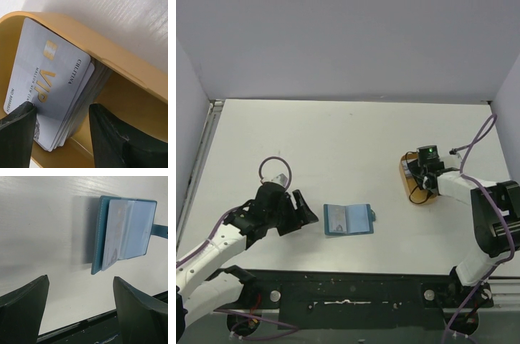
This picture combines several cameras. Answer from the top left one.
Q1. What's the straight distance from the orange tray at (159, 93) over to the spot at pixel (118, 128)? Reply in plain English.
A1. It comes to 2.4 cm.

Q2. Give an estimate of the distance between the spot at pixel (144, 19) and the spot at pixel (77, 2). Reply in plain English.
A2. Approximately 5.0 cm.

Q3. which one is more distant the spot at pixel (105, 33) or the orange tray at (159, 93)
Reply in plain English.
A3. The spot at pixel (105, 33), it's more distant.

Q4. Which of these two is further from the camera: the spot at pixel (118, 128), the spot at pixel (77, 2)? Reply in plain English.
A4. The spot at pixel (77, 2) is deeper.

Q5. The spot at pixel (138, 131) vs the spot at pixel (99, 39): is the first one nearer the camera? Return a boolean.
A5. true

